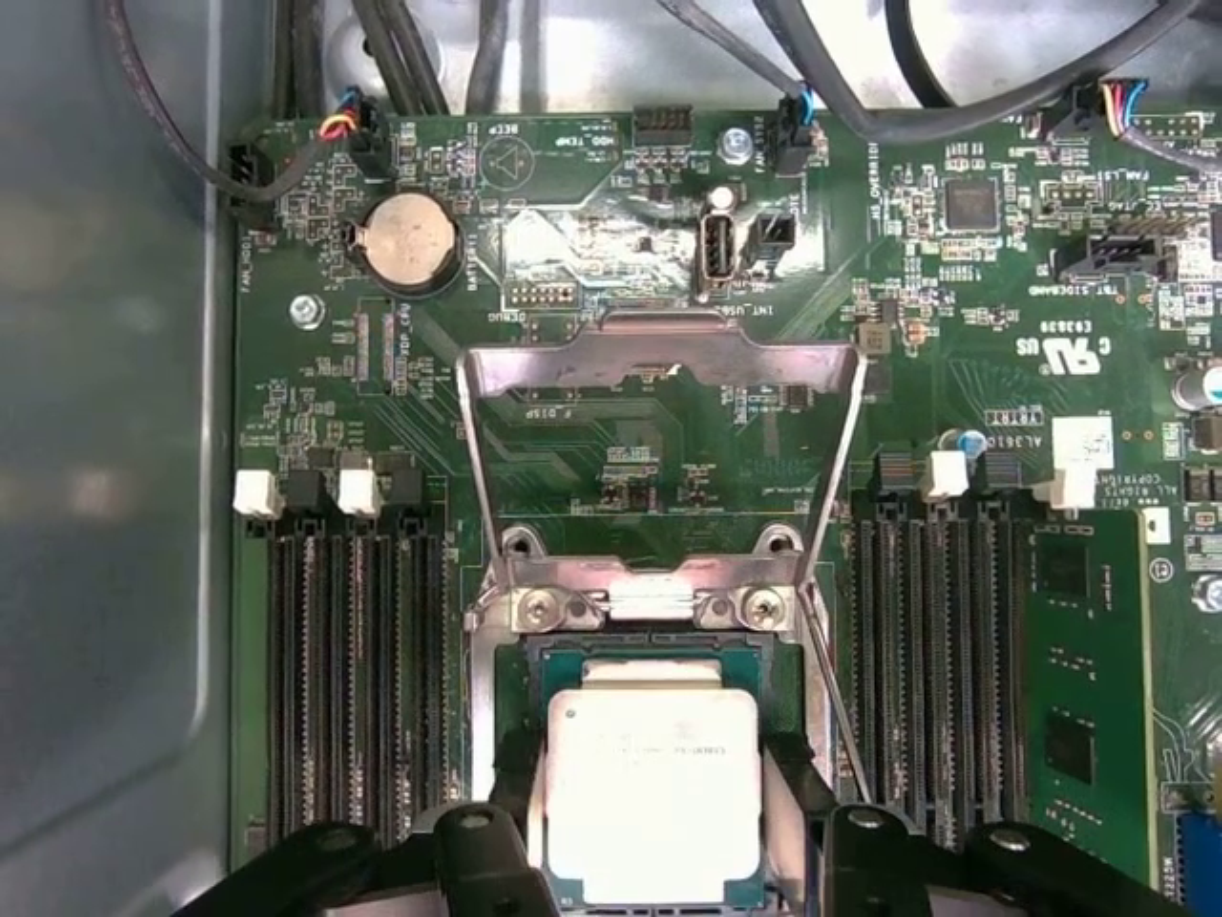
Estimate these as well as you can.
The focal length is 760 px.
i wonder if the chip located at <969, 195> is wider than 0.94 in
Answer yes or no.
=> No
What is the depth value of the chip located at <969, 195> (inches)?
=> ~6.5 in
